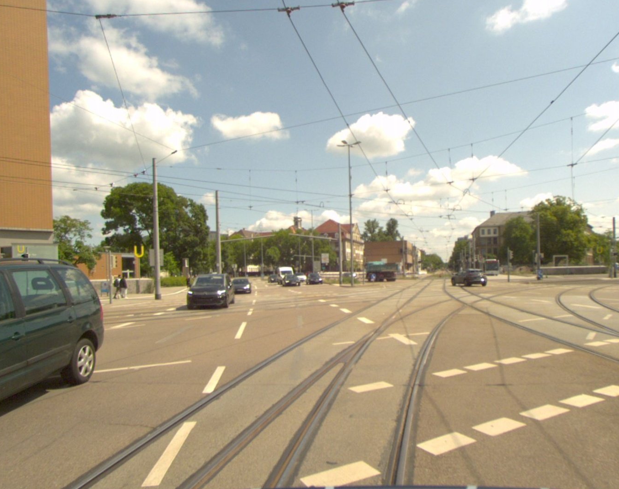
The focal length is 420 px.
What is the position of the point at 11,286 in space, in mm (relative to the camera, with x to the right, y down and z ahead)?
(-3376, 498, 4955)

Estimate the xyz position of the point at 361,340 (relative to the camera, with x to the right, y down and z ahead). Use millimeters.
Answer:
(1325, 2418, 10316)

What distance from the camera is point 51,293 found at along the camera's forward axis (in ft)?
18.3

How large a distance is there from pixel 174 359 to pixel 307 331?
4.17m

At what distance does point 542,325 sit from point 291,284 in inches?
1570

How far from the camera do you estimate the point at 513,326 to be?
12120 millimetres

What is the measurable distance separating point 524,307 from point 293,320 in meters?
10.1

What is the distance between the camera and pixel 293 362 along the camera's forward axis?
25.3 ft

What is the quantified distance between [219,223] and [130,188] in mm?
43847

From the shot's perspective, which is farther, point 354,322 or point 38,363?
point 354,322

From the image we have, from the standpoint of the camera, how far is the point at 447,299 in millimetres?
22671

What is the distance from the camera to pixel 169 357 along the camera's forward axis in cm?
847

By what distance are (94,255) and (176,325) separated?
54655 mm

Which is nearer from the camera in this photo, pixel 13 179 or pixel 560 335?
pixel 560 335

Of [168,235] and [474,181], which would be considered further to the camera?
[168,235]

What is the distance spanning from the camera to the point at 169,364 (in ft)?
25.5

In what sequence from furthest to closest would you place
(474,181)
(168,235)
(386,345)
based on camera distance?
(168,235) > (474,181) > (386,345)

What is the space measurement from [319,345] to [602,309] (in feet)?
42.8

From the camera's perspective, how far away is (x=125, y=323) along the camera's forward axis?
1526cm

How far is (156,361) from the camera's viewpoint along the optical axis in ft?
26.4

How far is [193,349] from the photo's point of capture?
926 cm

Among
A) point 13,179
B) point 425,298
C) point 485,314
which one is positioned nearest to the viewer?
point 485,314

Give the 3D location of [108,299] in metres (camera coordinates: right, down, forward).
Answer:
(-14.60, 4.14, 31.48)
